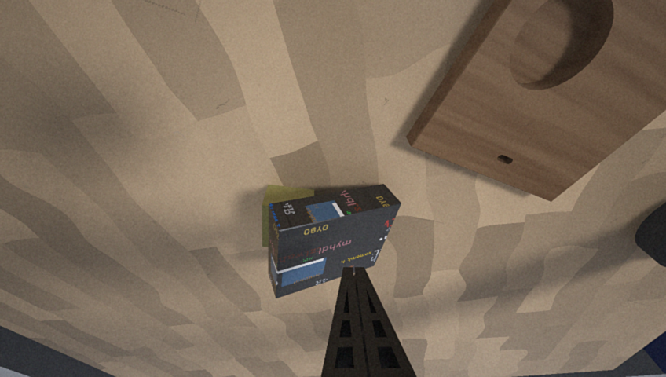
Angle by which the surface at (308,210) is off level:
90 degrees
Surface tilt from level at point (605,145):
0 degrees
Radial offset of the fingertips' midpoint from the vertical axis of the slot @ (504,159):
9 centimeters
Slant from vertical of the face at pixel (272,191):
0 degrees
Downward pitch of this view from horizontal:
51 degrees
